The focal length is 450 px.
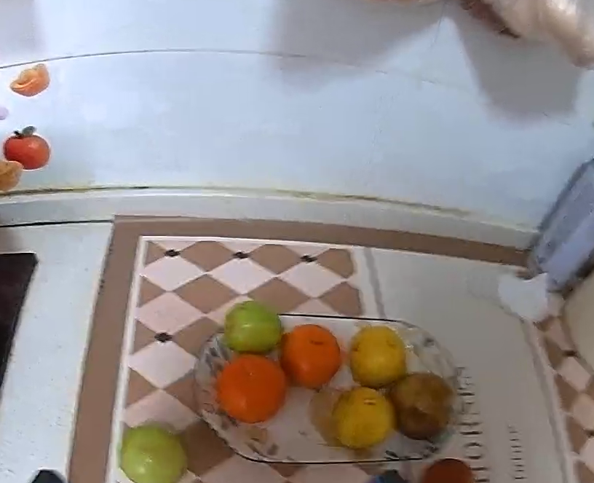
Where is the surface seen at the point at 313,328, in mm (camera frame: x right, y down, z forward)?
(16, 82, 421)

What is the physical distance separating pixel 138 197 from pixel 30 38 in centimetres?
24.1

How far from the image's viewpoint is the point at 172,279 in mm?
496

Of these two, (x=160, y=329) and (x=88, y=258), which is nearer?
(x=160, y=329)

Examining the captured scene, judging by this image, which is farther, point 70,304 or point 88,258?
point 88,258

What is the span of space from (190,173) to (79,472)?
360 millimetres

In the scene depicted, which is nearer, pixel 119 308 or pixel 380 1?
pixel 380 1

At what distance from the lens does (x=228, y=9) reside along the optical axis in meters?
0.385

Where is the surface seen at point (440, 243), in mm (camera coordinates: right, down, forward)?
(207, -5, 626)

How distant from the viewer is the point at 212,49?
41.5 cm

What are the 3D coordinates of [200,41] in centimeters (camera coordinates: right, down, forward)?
(-8.4, -20.3, 40.7)

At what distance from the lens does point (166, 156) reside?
507 millimetres

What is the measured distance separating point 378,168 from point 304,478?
0.371 meters

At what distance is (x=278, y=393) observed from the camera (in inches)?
14.67

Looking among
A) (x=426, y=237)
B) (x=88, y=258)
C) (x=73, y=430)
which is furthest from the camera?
(x=426, y=237)

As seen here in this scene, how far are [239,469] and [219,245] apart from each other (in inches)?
10.74

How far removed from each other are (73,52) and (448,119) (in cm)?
41.1

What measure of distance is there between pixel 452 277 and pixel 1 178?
602 mm

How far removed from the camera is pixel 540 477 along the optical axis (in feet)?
1.343

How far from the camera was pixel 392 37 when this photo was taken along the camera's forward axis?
423 mm

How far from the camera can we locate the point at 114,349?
421 mm

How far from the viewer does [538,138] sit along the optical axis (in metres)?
0.522

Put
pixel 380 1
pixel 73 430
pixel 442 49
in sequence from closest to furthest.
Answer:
1. pixel 73 430
2. pixel 380 1
3. pixel 442 49
